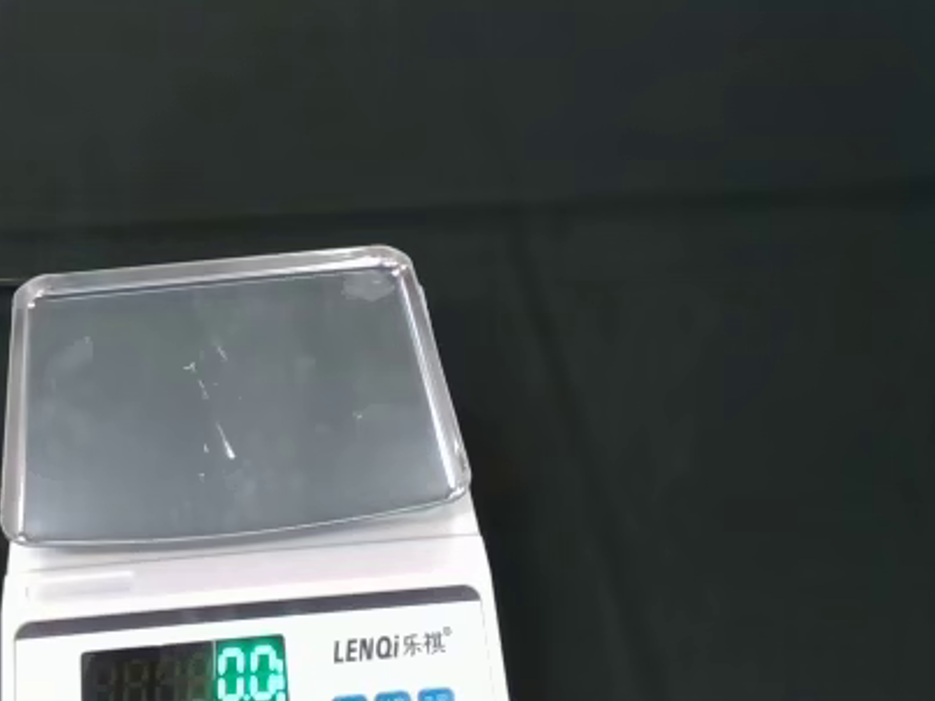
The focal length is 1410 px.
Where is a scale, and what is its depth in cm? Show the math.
Position in the image: (249, 606)
Edge pixels: (11, 556), (475, 515)
Apparent span = sqrt((475 - 11)^2 + (556 - 515)^2) = 466 px
Actual span: about 18.1 cm
Depth = focal length * actual span / apparent span = 1410 * 18.1 / 466 = 54.8 cm
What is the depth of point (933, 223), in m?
0.798
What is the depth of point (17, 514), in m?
0.550
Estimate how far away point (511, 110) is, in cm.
88.6
